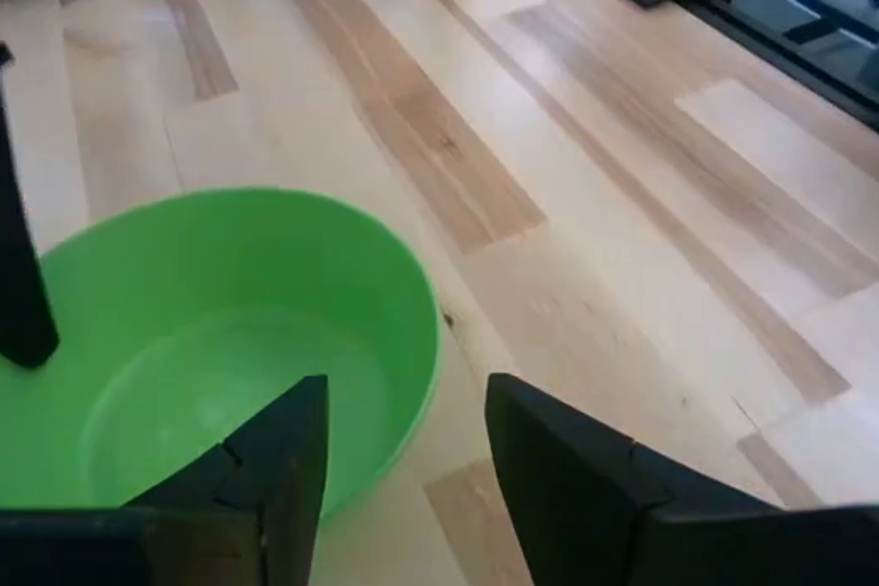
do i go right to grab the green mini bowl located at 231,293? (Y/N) N
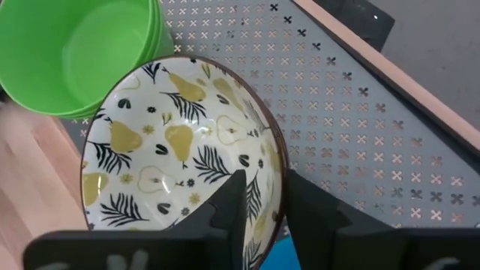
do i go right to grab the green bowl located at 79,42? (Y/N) N
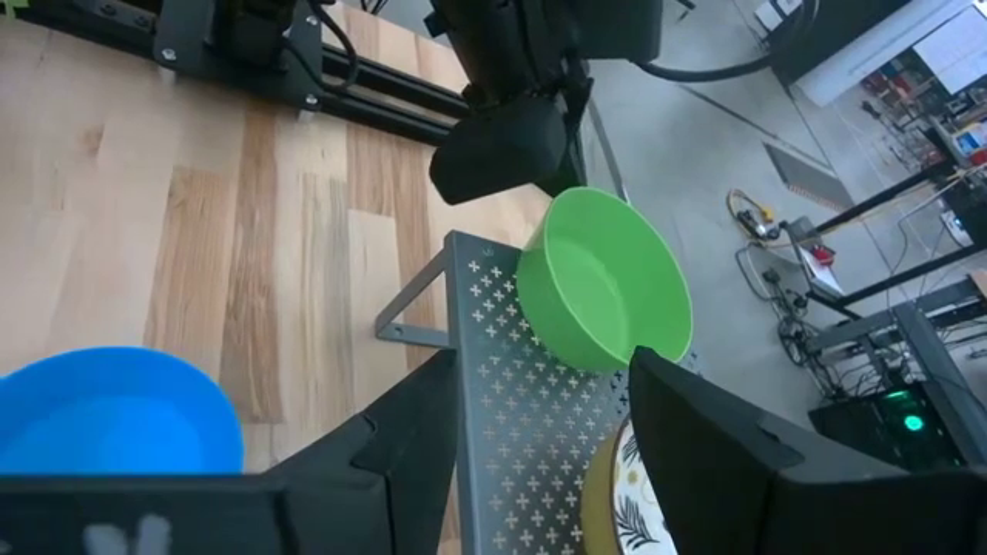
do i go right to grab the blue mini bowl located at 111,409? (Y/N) N
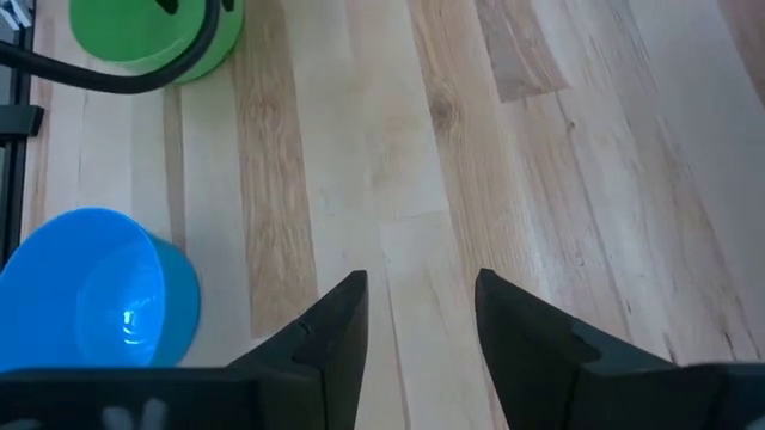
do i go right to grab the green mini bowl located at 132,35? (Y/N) N
